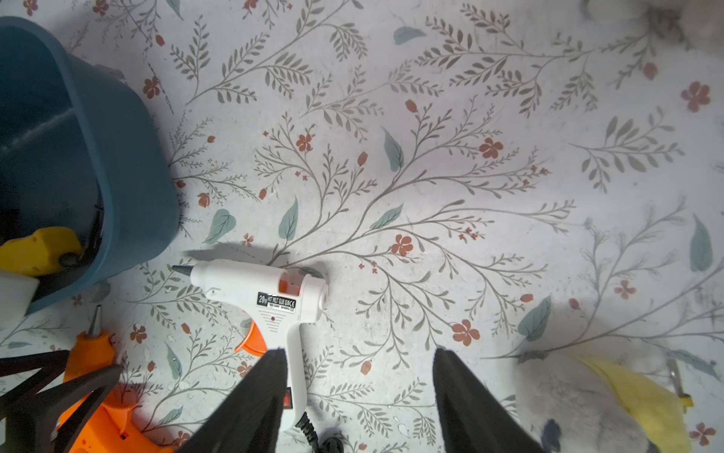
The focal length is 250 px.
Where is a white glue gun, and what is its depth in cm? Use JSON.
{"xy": [280, 304], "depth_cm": 18.4}
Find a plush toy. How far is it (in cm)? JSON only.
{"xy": [589, 406], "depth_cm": 13.2}
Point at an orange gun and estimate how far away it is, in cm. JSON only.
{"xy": [109, 435], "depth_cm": 22.1}
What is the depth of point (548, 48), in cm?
17.4
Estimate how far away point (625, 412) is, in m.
0.128
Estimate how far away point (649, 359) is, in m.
0.174
